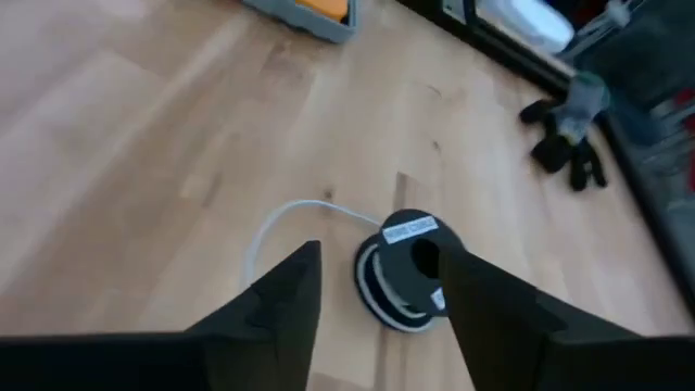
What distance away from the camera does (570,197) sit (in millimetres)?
394

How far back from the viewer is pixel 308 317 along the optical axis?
8.7 centimetres

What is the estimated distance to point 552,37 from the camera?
140.9cm

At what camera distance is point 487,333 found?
3.01 inches

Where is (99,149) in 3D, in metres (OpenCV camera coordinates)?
(-0.135, -0.026, 0.188)

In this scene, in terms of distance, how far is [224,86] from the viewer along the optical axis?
25.5 centimetres

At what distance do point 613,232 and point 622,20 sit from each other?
5.462 feet

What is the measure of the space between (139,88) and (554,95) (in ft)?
1.868

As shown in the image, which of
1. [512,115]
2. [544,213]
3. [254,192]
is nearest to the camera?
[254,192]

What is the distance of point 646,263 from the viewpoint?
386 mm

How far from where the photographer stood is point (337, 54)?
343 millimetres

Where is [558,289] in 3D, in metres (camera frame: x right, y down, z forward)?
(0.177, 0.078, 0.295)

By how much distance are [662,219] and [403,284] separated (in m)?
0.433

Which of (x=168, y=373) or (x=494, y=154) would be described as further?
(x=494, y=154)

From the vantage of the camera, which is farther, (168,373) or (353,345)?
(353,345)

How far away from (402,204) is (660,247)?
36.5 centimetres

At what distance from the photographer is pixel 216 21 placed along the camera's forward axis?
29.1 centimetres

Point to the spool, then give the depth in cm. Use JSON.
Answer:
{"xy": [404, 281], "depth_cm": 18.6}
